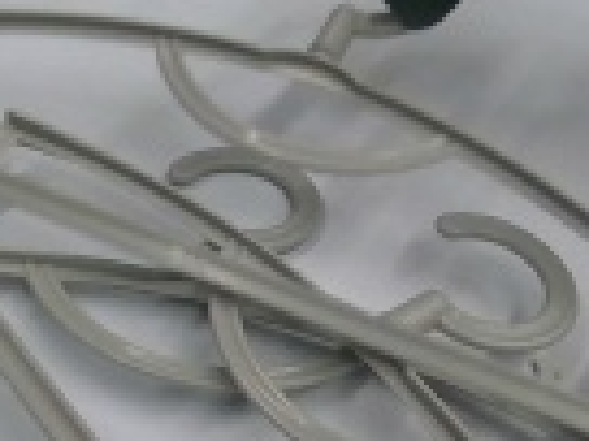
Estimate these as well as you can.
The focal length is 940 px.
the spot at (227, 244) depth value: 354 mm
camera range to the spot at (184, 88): 437 mm
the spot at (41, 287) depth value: 325 mm
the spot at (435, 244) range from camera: 381 mm
